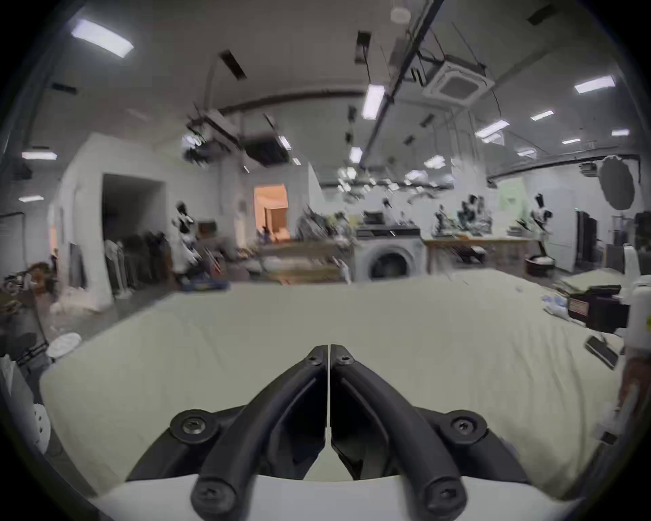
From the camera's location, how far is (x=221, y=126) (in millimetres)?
3317

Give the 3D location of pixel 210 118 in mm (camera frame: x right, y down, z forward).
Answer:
(-2420, -3006, 2851)

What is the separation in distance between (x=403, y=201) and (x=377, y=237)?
7.207 meters

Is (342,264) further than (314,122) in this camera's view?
No

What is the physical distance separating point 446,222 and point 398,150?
13.174ft

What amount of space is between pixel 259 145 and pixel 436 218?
6.368m

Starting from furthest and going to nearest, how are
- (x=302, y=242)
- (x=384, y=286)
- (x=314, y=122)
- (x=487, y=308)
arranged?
(x=314, y=122) → (x=302, y=242) → (x=384, y=286) → (x=487, y=308)

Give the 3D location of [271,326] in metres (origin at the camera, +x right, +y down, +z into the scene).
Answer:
(-0.177, 0.213, 0.594)

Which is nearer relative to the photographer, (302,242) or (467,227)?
(302,242)

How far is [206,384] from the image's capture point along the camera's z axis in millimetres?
310

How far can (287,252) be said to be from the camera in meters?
1.690

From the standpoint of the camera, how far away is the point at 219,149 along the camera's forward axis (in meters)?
4.564

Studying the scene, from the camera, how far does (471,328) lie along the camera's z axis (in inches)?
18.37

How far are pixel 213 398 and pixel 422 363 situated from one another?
18.22 inches

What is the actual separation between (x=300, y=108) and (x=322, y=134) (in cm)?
203.6

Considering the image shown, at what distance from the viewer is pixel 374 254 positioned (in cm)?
154.3

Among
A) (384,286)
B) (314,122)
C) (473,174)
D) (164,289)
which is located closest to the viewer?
(384,286)

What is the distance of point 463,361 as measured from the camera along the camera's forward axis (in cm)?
34.7

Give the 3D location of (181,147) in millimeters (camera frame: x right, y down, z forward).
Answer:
(-4524, -3568, 4249)

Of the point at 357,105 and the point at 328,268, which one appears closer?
the point at 328,268

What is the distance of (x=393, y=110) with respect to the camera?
544.8cm

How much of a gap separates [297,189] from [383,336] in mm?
6398

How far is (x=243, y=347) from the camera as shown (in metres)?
0.464
